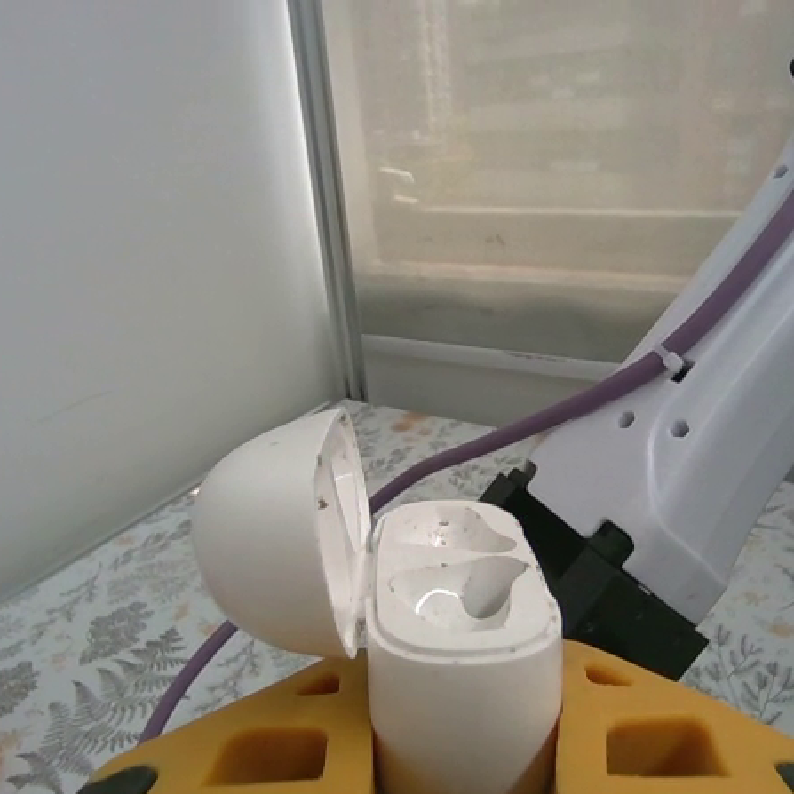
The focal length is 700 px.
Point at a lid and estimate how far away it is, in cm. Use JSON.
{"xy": [277, 533], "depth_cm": 6.7}
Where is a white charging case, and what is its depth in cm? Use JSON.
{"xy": [457, 675], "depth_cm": 6.2}
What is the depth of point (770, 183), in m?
0.235
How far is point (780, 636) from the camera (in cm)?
53.5
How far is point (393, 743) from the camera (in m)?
0.066
